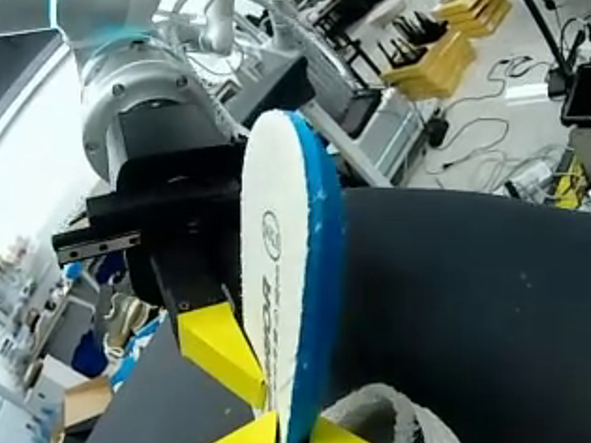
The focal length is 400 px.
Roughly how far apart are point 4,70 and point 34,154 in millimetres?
1087

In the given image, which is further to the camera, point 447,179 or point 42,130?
point 42,130

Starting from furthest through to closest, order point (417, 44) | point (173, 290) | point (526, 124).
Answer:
point (417, 44) → point (526, 124) → point (173, 290)

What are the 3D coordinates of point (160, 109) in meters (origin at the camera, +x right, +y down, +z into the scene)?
(-0.078, -0.067, 0.218)

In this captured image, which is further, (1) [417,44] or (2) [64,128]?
(2) [64,128]

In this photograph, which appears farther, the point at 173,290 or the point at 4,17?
the point at 4,17

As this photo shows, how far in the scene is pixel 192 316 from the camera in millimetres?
134

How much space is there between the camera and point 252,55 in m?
1.926

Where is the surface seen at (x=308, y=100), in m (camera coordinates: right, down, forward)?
(0.045, -0.421, 1.331)

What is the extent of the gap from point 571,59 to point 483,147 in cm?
60.0

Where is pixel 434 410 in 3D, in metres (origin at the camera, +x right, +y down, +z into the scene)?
(0.073, 0.097, 0.181)

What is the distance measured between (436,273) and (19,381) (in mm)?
4772

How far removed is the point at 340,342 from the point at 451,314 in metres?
0.087

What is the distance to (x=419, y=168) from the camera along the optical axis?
1755mm

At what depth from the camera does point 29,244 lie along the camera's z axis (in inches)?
151.16

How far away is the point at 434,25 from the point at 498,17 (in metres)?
0.584

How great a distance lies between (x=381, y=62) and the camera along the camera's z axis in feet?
7.812

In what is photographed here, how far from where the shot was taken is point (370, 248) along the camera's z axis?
317 millimetres

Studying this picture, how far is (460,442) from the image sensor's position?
15.8cm

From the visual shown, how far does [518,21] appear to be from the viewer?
1.975 meters

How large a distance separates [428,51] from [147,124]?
2.088 metres

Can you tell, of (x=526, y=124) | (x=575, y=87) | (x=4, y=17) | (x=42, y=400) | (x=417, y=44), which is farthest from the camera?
(x=42, y=400)

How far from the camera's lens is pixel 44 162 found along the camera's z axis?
3850 millimetres
